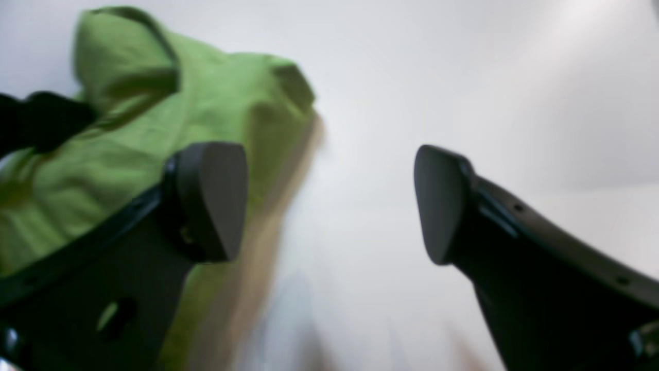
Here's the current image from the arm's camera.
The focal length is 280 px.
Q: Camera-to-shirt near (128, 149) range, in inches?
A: Approx. 6.8 inches
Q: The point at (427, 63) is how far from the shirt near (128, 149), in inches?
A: Approx. 9.6 inches
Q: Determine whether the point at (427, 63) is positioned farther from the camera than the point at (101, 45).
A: Yes
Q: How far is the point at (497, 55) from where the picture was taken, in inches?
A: Approx. 10.1 inches
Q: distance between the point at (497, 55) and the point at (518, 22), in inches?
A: Approx. 2.2 inches
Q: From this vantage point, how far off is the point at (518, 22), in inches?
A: Approx. 10.9 inches
